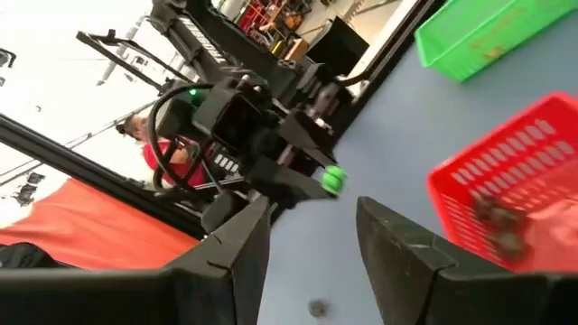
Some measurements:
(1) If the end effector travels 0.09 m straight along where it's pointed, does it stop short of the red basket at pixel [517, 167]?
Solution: Yes
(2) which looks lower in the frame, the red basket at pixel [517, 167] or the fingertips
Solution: The fingertips
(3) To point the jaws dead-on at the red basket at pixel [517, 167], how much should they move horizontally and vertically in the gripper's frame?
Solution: Right 0.180 m, down 0.033 m
